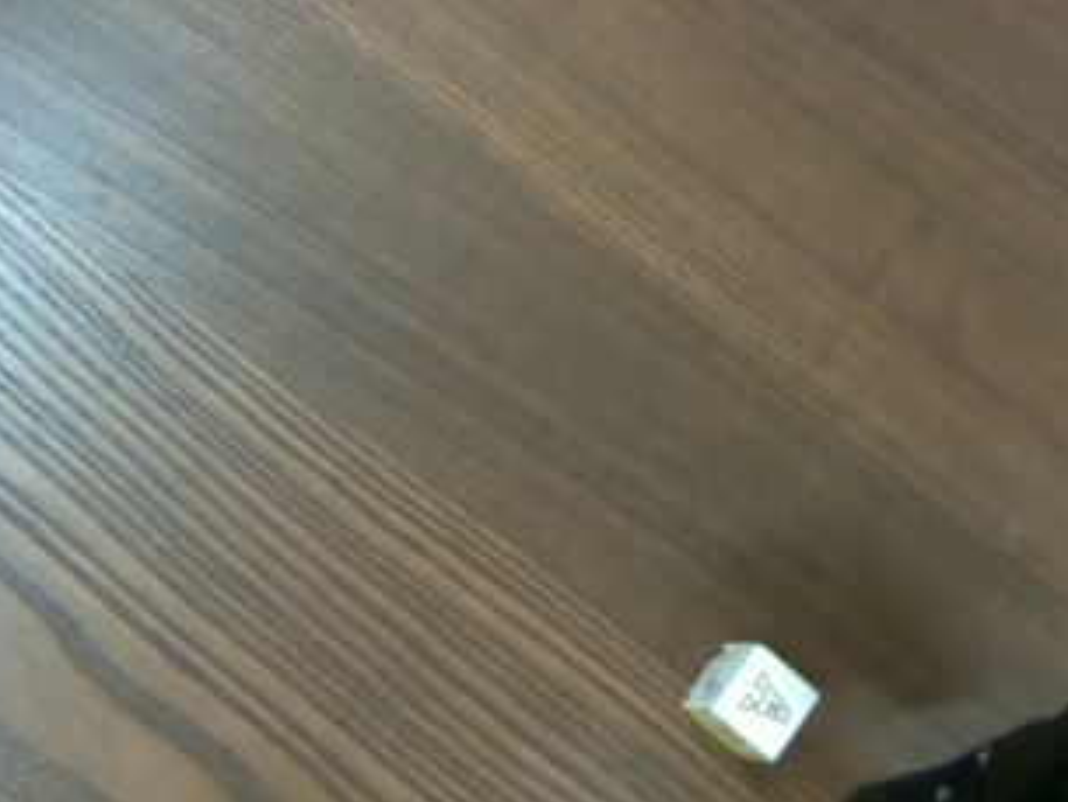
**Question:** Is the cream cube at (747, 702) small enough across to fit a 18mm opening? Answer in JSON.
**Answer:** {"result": false}

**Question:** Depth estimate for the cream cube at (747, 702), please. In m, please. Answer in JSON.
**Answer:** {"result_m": 0.392}

